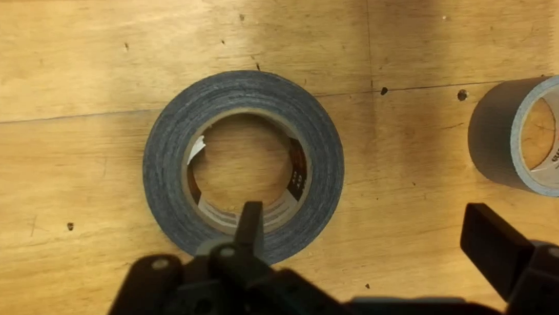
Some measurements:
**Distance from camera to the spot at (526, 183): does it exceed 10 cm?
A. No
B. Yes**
B. Yes

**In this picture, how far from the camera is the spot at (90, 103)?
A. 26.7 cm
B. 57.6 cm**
A. 26.7 cm

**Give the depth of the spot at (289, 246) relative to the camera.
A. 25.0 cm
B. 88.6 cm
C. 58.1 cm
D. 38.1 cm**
A. 25.0 cm

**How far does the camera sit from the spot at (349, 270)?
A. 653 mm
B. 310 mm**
B. 310 mm

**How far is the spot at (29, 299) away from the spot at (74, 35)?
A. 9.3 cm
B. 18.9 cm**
B. 18.9 cm

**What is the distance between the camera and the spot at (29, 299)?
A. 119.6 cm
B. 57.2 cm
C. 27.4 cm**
C. 27.4 cm

